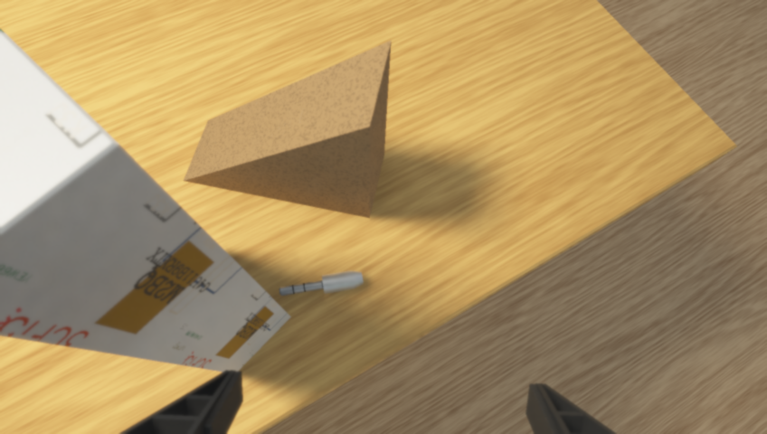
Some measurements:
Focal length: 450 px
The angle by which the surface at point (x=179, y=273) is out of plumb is 0°.
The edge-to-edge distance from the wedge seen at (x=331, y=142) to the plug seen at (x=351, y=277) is 43 mm.
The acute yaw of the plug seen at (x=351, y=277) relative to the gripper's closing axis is 12°.
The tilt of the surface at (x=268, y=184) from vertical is 0°.
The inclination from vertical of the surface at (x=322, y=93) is 50°.
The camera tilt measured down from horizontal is 68°.
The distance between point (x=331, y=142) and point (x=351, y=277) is 104 mm.
